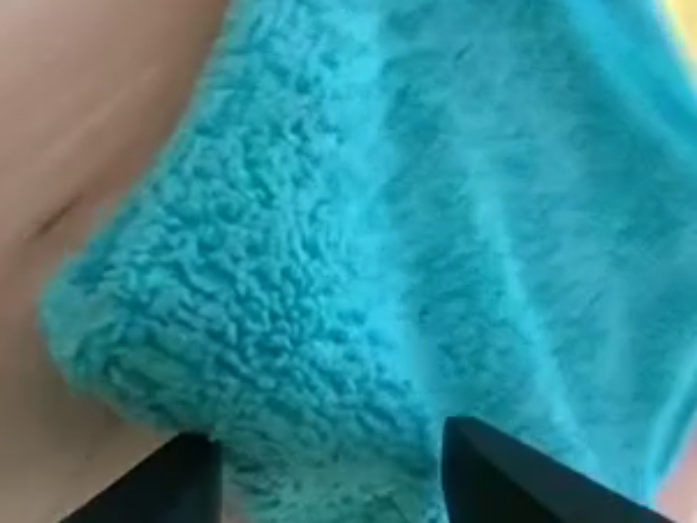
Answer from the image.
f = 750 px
> Need depth of the surface at [346, 521] from the camera.
About 11.7 cm
> How far would I have to move to get from the surface at [651, 364] to the surface at [536, 463] in a straight line?
About 10.3 cm
> Depth reading at the surface at [26, 24]?
About 10.8 cm
> How far away does the surface at [327, 244] sit from the point where this was shot?
About 11.4 cm
